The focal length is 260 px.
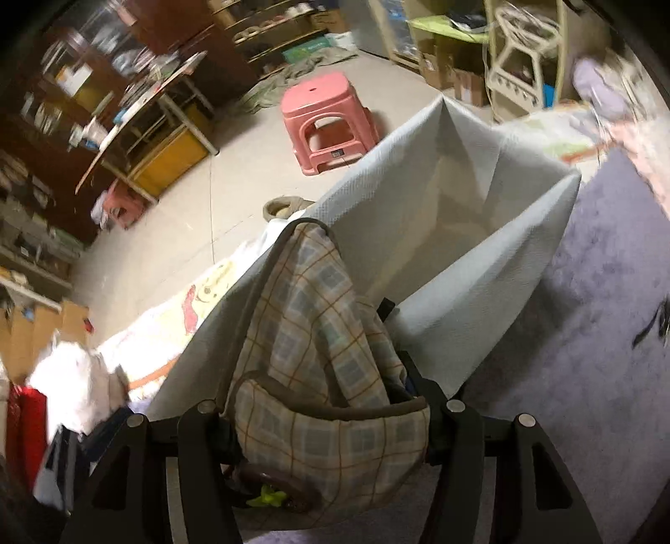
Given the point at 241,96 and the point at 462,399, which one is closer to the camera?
the point at 462,399

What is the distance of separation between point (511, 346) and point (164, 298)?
1126mm

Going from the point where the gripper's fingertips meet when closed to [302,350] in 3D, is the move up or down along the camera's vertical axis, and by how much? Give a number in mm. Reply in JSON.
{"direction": "up", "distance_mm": 18}

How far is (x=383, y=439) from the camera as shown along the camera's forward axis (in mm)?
65

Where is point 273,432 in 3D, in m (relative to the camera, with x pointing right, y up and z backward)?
(-0.016, -0.040, -0.064)

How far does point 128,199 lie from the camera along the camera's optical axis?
118.5cm

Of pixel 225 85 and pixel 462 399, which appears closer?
pixel 462 399

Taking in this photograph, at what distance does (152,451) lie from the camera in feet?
0.177

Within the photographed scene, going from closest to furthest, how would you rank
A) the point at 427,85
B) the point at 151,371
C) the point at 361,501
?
the point at 361,501
the point at 151,371
the point at 427,85

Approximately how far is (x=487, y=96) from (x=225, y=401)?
115.1cm

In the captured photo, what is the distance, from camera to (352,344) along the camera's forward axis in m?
0.082

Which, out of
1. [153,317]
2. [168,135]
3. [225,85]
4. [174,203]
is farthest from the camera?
[225,85]

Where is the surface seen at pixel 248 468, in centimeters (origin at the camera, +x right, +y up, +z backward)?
(-2.5, -5.3, -6.1)

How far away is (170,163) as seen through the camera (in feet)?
3.653

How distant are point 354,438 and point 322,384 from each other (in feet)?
0.075

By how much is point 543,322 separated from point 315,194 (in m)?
0.739

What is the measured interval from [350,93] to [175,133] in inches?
37.75

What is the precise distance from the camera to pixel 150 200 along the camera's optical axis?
1.208 metres

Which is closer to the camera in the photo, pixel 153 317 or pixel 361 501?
pixel 361 501

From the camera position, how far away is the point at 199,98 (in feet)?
3.758

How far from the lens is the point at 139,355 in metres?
0.360

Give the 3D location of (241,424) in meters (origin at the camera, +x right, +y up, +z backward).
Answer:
(-0.027, -0.040, -0.067)

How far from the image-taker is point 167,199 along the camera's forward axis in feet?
3.960

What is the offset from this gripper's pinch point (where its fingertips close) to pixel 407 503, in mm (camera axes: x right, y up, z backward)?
(72, -169, -48)

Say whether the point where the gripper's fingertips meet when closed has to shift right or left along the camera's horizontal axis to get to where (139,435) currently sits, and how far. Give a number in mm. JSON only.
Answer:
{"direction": "left", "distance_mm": 61}

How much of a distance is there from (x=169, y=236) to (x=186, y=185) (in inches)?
13.08

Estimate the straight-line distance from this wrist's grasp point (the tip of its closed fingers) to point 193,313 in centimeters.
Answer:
28.9
